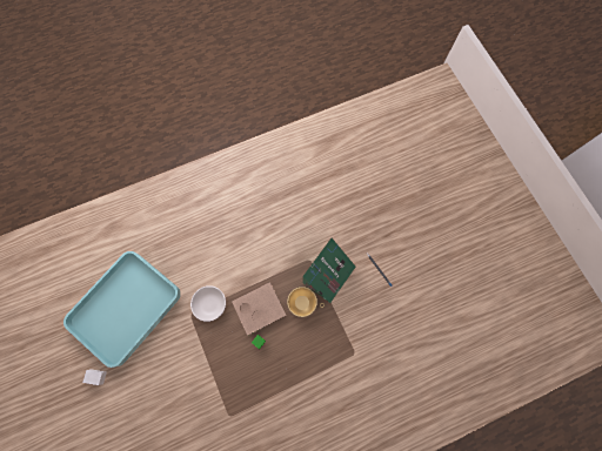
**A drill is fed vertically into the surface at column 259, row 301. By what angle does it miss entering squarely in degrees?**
0

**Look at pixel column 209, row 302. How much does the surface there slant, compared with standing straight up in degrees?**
89

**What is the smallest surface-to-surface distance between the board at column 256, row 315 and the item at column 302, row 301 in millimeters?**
19

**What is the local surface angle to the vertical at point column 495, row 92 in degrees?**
0

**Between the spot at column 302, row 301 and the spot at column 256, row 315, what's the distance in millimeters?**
141

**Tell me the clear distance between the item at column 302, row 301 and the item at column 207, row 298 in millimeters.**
180

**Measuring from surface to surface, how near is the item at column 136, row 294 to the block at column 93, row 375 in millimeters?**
22

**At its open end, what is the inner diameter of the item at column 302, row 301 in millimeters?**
80

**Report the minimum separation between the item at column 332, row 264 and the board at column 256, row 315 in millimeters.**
86

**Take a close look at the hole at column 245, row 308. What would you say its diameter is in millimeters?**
33

